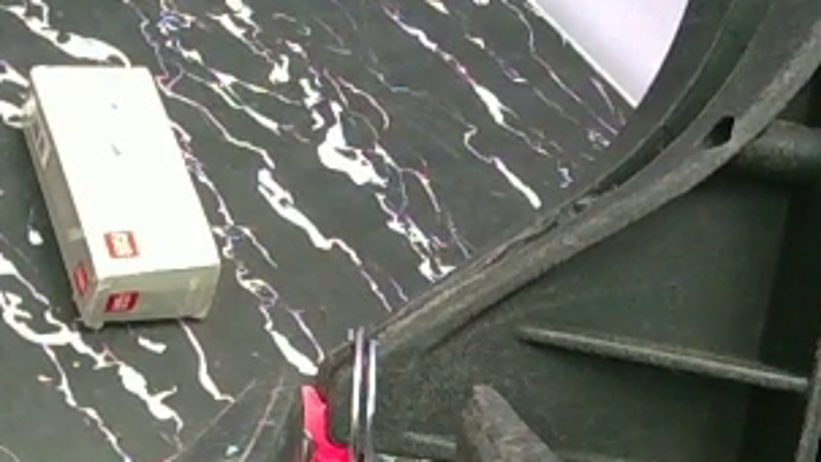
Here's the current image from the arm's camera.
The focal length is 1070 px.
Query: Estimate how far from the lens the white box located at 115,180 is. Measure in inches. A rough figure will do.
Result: 17 inches.
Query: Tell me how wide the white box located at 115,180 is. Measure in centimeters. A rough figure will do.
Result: 6 centimeters.
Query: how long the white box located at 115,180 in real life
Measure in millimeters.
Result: 118 millimeters.
